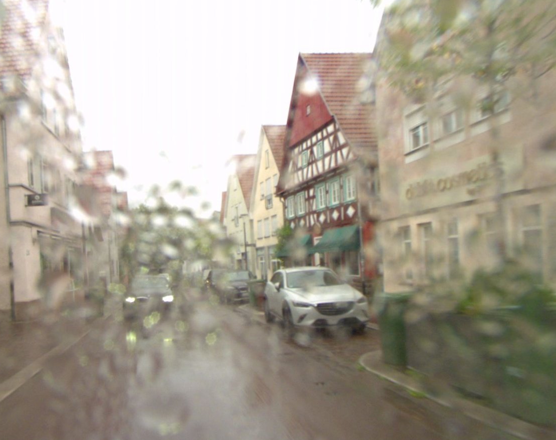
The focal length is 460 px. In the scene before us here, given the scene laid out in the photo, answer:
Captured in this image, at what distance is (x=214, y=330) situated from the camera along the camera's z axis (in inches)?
488

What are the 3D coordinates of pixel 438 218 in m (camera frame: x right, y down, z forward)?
(4.26, 0.07, 14.55)

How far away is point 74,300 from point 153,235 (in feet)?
154

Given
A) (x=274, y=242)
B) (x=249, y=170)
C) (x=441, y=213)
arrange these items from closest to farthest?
(x=441, y=213) < (x=274, y=242) < (x=249, y=170)

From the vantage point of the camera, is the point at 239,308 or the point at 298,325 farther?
the point at 239,308

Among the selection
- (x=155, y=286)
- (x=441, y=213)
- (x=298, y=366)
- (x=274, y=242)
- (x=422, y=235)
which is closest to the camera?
(x=298, y=366)

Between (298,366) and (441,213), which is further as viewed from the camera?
(441,213)

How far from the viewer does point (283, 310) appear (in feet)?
36.0

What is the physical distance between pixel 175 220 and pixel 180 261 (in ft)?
31.7

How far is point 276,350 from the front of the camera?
9.42m

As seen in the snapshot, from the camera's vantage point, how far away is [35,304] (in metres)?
13.9

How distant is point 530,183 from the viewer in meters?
11.5

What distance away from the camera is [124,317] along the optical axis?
1478cm

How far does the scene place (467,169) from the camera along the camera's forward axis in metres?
13.3

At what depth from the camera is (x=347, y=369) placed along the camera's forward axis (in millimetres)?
7711

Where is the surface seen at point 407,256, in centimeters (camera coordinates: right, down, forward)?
(396, 127, 1648)

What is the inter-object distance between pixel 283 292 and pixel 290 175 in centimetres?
1829

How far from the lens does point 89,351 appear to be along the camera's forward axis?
8902mm

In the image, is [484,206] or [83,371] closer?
[83,371]

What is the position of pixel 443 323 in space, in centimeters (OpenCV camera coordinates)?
(181, 123, 583)

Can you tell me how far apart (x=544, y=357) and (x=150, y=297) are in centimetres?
1202

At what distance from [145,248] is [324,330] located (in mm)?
53572

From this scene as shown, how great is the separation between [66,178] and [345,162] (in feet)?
42.2
